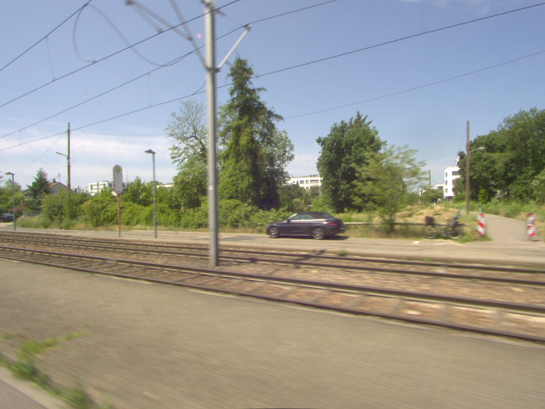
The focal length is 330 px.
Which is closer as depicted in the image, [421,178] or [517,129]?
[421,178]

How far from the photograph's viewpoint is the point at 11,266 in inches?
348

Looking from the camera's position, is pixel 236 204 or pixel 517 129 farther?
pixel 517 129

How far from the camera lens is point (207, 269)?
8.46m

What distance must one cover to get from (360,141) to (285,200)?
17683 mm

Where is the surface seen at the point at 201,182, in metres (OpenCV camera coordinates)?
(-7.72, -2.36, 36.88)

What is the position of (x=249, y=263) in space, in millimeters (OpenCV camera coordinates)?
(-695, 1704, 9968)

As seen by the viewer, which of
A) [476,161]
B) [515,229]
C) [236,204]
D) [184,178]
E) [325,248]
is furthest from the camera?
[476,161]

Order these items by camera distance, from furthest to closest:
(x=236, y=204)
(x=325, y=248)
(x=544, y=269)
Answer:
(x=236, y=204) > (x=325, y=248) > (x=544, y=269)

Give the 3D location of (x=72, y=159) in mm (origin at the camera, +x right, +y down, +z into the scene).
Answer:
(-23386, -5063, 39664)

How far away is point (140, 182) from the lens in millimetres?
63389

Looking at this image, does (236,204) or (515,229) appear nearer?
(515,229)

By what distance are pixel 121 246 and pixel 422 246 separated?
538 inches

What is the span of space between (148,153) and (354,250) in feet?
39.4

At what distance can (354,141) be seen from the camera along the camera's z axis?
50124mm

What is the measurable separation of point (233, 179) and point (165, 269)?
77.9 ft

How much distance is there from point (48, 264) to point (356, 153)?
44.2 metres

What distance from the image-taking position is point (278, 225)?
1897 centimetres

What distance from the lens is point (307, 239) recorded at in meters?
18.1

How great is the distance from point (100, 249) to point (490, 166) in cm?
7144

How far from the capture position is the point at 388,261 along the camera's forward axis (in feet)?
30.7

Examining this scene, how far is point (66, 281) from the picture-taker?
682cm

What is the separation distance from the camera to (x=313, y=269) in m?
8.86
